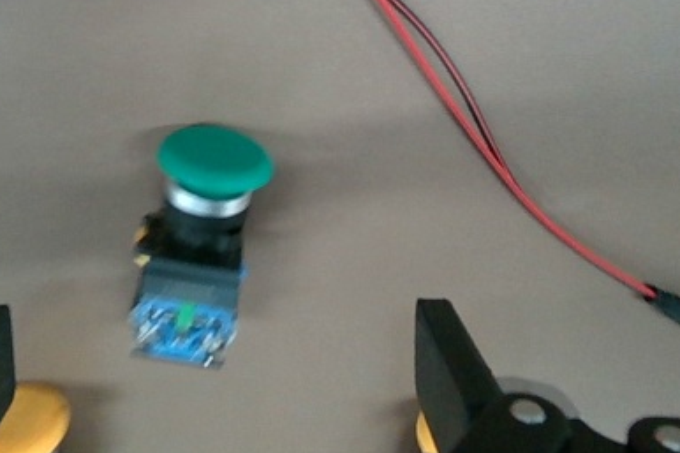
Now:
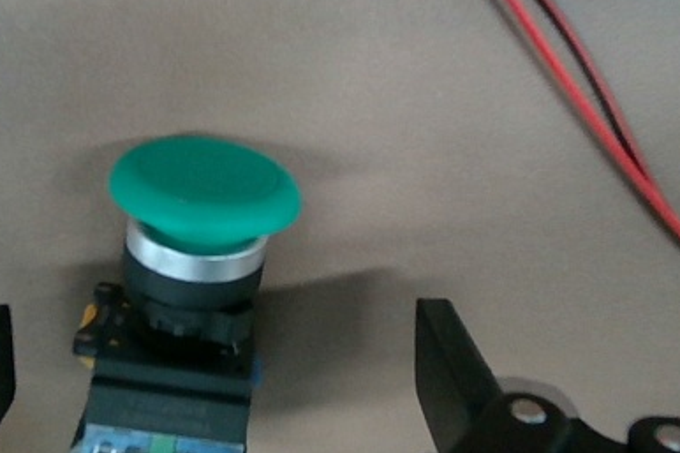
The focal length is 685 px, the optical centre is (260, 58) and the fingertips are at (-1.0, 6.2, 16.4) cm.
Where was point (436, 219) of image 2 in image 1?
[361, 178]
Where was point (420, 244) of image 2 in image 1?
[350, 193]
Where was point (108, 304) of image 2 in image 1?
[152, 227]
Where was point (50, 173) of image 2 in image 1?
[117, 146]
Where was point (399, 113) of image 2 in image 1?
[339, 113]
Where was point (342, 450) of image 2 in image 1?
[298, 316]
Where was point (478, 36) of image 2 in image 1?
[391, 66]
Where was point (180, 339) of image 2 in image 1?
[197, 248]
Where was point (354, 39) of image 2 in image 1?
[312, 68]
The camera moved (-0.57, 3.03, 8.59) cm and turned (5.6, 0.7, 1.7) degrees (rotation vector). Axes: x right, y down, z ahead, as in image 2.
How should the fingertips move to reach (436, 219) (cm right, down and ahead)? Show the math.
Match in image 1: (361, 178)
Lens distortion: small
Without the rotation = (361, 178) rotated by (-5.6, -0.7, -1.7) degrees = (359, 245)
Parallax in x = 359 − 436 = -77 px
Pixels from centre = 359 − 260 = 99 px
Depth = (focal length × move right − pixels from centre × move ahead) / parallax = (685 × (-0.57) − 99 × 8.59) / (-77) = (-390.45 − 850.41) / (-77) = -1240.86 / (-77) = 16.1 cm
Right of the camera = (x − centre x) × depth / focal length = (436 − 260) × 16.1 / 685 = 4.1 cm
Down from the camera = (y − centre y) × depth / focal length = (219 − 58) × 16.1 / 685 = 3.8 cm
Offset = (right, down, depth) − fingertips = (4.1, 3.8, 16.1) − (-1.0, 6.2, 16.4) = (5.1, -2.4, -0.3) cm
Would closing now pinch that exact spot? no
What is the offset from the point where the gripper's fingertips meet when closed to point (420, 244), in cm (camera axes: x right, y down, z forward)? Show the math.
Match in image 1: (350, 193)
Lens distortion: small
Without the rotation = (350, 193) rotated by (-5.6, -0.7, -1.7) degrees = (349, 261)
Parallax in x = 349 − 420 = -71 px
Pixels from centre = 349 − 260 = 89 px
Depth = (focal length × move right − pixels from centre × move ahead) / parallax = (685 × (-0.57) − 89 × 8.59) / (-71) = (-390.45 − 764.51) / (-71) = -1154.96 / (-71) = 16.3 cm
Right of the camera = (x − centre x) × depth / focal length = (420 − 260) × 16.3 / 685 = 3.8 cm
Down from the camera = (y − centre y) × depth / focal length = (244 − 58) × 16.3 / 685 = 4.4 cm
Offset = (right, down, depth) − fingertips = (3.8, 4.4, 16.3) − (-1.0, 6.2, 16.4) = (4.8, -1.8, -0.1) cm
Would closing now pinch that exact spot? maybe
